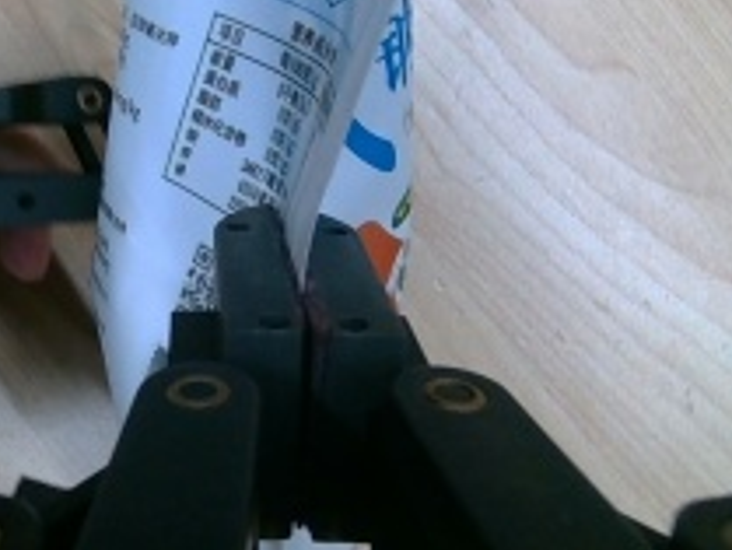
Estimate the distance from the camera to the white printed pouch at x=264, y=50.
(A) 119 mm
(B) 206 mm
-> (A) 119 mm
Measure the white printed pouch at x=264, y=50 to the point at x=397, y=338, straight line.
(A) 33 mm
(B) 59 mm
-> (B) 59 mm
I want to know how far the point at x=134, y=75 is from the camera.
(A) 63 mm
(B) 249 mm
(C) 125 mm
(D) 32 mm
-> (C) 125 mm
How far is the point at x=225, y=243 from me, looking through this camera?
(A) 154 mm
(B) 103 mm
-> (B) 103 mm
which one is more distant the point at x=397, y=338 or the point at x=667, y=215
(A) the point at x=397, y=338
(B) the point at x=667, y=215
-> (B) the point at x=667, y=215
